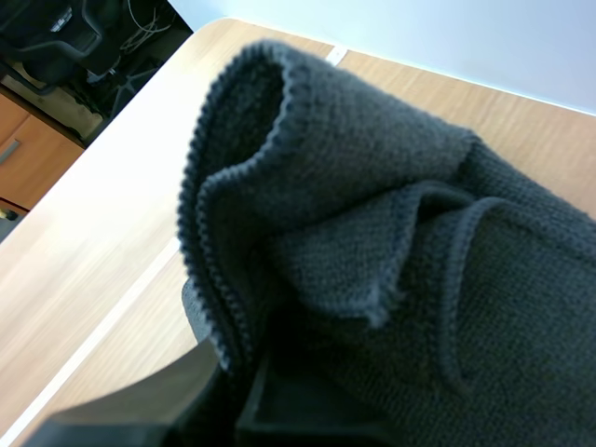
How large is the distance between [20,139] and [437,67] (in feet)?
6.685

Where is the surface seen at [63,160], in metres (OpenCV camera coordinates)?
(-1.218, -0.339, 1.827)

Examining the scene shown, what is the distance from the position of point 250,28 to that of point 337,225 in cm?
34.5

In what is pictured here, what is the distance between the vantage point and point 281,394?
0.062 metres

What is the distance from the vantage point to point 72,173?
396mm

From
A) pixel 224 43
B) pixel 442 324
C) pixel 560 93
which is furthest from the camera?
pixel 224 43

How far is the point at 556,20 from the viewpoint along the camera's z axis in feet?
0.502

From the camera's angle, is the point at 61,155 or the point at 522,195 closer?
the point at 522,195

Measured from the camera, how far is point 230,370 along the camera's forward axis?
0.075m

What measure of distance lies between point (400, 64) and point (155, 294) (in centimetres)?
23.7

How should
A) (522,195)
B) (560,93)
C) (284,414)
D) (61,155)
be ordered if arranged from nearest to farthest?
(284,414), (522,195), (560,93), (61,155)

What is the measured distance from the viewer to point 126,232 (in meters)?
0.306

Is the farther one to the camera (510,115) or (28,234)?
(28,234)

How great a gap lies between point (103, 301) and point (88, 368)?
5.0 centimetres

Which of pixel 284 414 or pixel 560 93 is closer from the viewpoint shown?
pixel 284 414

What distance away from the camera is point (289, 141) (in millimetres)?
62

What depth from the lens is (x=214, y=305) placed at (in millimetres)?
76

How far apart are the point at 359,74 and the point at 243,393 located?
0.797 feet

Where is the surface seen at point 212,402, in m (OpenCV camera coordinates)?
(-0.016, 0.031, 0.062)

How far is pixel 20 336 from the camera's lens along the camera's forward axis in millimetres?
309

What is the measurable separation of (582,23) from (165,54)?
2.229 metres

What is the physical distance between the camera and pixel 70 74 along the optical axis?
155.0 centimetres

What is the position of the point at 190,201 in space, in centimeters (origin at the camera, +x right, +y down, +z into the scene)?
(-2.3, -0.5, 7.4)
